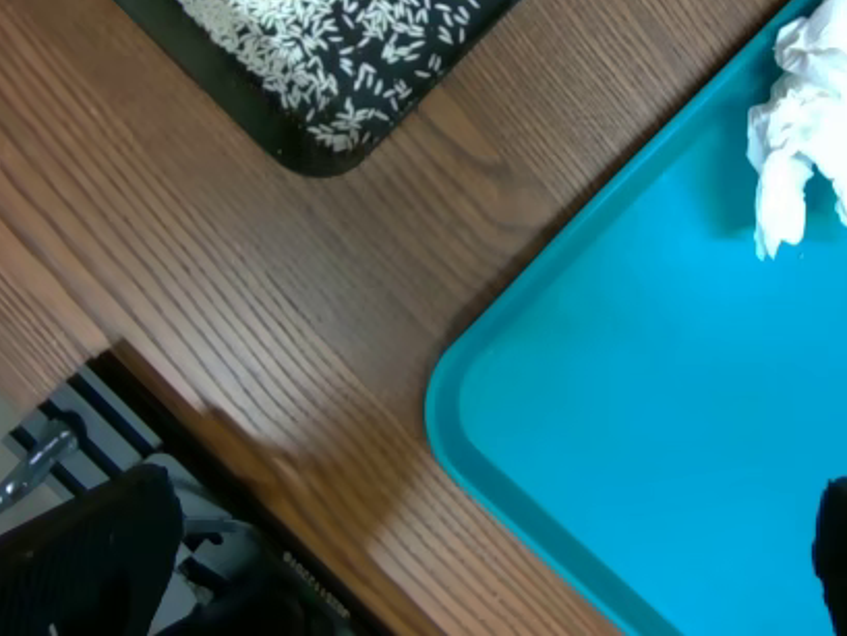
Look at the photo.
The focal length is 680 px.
For alignment with the teal tray located at (684, 378), what lateral step should the arm take? Reply in plain English.
Probably 3.5 inches right.
Please report the up or down distance, in the wrist camera image, between the gripper's pointing line and the black tray located at (245, 98). Reply in plain English.
It's 0.3 inches up.
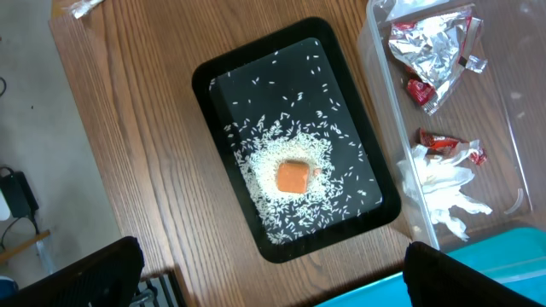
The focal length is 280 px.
For alignment with the orange cube, what lateral step should the arm take? Reply in plain English.
Probably 1.0 inches right.
Please report the up or down distance, in the wrist camera image, between the gripper's pointing line and the black tray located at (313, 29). Reply in plain English.
It's 2.3 inches up.
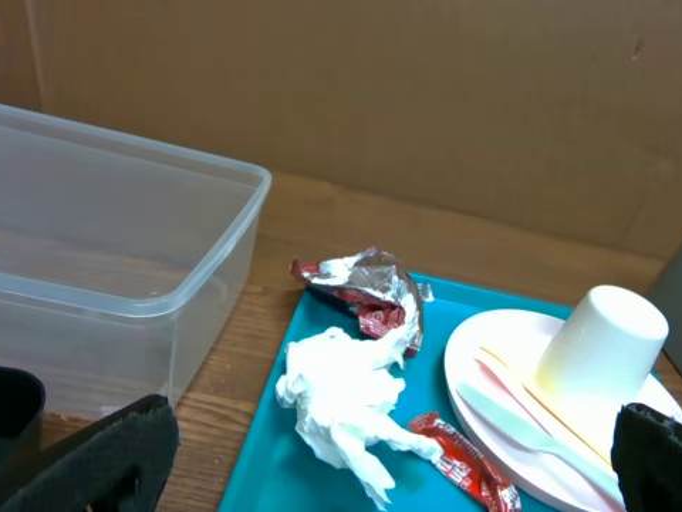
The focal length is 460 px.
For alignment with the pale plate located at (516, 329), what lateral step should the arm take? Reply in plain English.
Probably 4.0 inches right.
